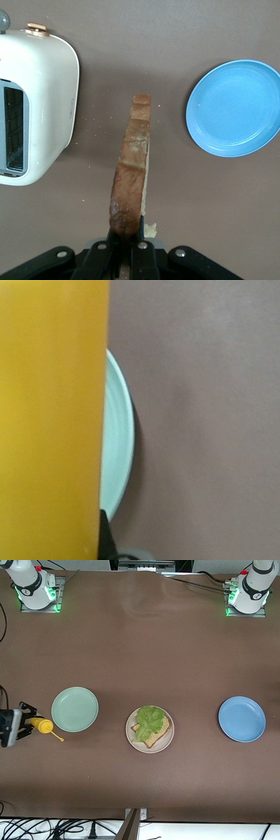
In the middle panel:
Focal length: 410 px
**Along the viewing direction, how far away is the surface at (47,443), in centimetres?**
around 8.4 cm

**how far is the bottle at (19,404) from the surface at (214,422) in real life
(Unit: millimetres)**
around 206 mm

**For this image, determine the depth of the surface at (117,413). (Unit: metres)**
around 0.273 m

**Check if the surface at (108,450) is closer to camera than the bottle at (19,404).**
no

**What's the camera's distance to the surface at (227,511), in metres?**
around 0.258 m

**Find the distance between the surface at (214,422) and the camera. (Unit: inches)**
around 10.6 in

